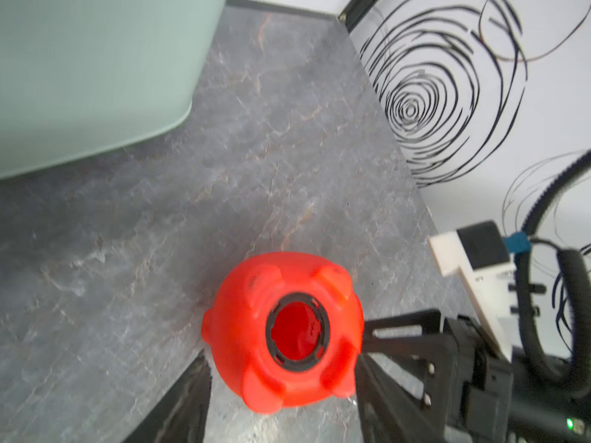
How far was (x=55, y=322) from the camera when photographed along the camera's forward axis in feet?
0.512

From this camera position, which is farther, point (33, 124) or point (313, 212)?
point (313, 212)

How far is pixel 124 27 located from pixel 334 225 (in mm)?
271

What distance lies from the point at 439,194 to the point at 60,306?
23.16 inches

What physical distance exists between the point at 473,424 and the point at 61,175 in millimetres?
327

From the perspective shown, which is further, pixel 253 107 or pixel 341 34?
pixel 341 34

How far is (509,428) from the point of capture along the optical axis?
176mm

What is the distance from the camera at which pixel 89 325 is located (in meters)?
0.166

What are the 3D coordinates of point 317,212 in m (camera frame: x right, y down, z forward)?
(0.027, -0.011, 0.319)

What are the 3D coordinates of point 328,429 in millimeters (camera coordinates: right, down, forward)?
(33, 200, 255)

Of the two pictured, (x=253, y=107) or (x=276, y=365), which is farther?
(x=253, y=107)

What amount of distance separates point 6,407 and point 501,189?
634 mm

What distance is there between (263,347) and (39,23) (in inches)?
6.52

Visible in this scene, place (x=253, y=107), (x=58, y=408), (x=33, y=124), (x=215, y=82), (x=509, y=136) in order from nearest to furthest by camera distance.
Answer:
(x=33, y=124)
(x=58, y=408)
(x=215, y=82)
(x=253, y=107)
(x=509, y=136)

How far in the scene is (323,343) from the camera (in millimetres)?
152

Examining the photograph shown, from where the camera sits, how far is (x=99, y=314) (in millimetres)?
170

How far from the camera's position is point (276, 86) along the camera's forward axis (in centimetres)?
33.3

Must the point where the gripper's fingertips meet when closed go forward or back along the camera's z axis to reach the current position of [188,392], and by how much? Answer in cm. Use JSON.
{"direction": "back", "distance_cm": 2.4}

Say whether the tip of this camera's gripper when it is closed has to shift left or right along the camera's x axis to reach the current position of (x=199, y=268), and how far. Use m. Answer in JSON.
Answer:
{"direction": "left", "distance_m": 0.082}

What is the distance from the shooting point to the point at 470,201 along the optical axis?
0.490 m

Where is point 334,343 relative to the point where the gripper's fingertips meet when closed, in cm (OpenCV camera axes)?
(2.9, 1.9, 5.9)

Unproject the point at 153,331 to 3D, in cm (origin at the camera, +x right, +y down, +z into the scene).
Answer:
(-11.2, 8.0, 18.7)

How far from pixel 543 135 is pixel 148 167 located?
1.775 feet

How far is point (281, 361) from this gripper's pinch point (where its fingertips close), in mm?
51

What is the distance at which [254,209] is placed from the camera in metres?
0.267

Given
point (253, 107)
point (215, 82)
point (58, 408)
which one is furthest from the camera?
point (253, 107)

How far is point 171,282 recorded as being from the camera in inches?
7.97
